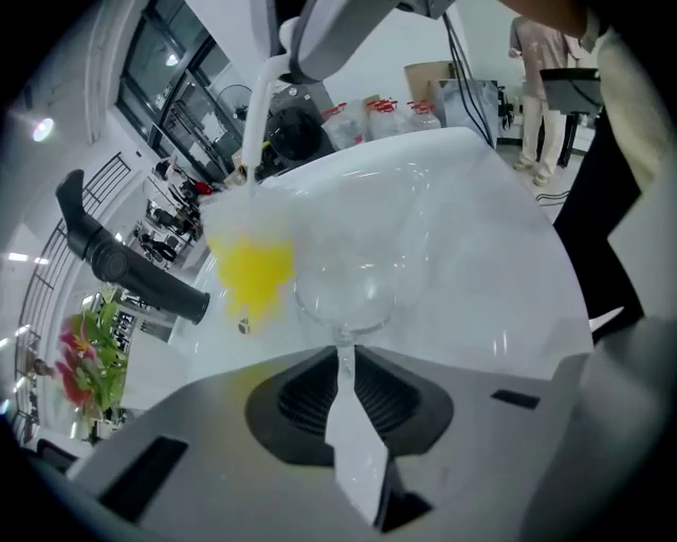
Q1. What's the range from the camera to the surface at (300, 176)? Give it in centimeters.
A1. Close to 25.5 centimeters.

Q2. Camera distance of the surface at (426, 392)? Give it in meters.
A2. That's 0.047 meters.

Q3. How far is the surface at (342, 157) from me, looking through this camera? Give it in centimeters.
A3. The depth is 23.0 centimeters.

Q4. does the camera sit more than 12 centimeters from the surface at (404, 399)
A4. Nope

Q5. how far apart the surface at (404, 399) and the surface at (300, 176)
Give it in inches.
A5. Roughly 12.4 inches.

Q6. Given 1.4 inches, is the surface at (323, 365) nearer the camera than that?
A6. Nope

